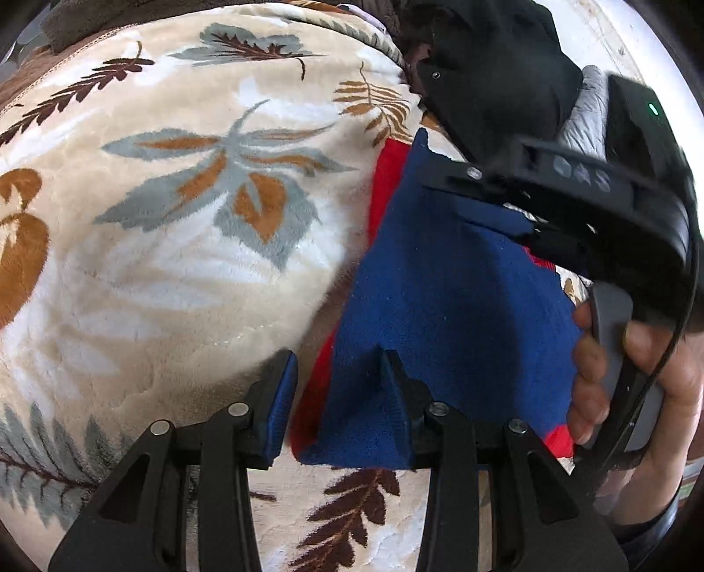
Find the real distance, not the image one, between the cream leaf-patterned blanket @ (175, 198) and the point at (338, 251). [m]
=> 0.093 m
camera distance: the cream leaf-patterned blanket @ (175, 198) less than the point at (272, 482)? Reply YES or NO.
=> NO
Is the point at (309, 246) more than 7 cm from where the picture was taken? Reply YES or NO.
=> YES
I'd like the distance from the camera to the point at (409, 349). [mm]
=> 134 mm
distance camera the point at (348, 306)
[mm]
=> 125 mm
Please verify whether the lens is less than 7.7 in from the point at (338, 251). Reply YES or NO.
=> YES
